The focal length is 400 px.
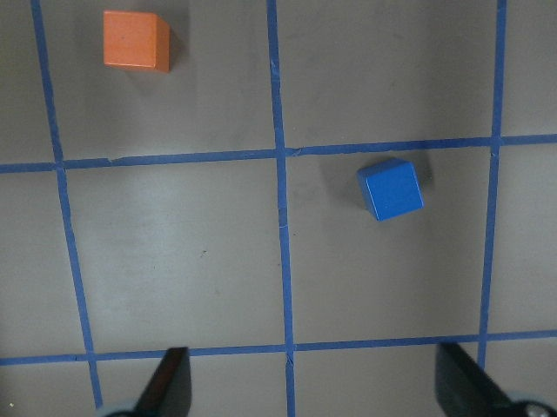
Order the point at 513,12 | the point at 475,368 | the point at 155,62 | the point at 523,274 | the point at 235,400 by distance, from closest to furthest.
the point at 475,368 → the point at 155,62 → the point at 513,12 → the point at 523,274 → the point at 235,400

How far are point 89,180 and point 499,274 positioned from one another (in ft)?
1.59

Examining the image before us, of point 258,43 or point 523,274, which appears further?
point 523,274

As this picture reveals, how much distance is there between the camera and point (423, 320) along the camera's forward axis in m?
0.49

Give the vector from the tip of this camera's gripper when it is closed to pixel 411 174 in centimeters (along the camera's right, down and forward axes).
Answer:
(11.8, -9.2, 24.1)

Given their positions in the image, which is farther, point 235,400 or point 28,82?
point 235,400

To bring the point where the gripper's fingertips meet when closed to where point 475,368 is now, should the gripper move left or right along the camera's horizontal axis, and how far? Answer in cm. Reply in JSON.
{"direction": "right", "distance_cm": 4.8}

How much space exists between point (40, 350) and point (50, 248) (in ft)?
0.45

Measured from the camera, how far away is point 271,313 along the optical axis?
48.8 centimetres

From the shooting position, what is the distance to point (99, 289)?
1.575ft

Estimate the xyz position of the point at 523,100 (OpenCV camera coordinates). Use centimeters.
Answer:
(26.2, -11.7, 43.5)

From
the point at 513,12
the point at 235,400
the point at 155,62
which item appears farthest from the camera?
the point at 235,400

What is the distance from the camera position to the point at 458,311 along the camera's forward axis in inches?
19.24

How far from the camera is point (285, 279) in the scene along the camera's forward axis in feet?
1.57

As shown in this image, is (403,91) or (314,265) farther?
(314,265)

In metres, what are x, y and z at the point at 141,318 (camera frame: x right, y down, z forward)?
(-0.168, 0.133, 0.488)

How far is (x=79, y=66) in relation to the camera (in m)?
0.43

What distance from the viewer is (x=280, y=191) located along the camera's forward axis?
1.495 feet

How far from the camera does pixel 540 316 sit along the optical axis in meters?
0.49

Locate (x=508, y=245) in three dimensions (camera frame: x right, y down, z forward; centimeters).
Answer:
(26.6, 4.3, 47.1)

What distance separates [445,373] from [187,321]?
1.310 ft

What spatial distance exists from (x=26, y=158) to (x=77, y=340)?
0.22 meters

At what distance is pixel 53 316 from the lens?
48.7 cm

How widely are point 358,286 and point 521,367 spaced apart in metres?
0.24

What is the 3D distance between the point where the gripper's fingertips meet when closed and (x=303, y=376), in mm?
380

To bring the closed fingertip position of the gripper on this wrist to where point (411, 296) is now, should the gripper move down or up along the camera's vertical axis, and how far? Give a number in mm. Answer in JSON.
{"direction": "down", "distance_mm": 48}

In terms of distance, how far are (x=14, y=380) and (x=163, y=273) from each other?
0.24 metres
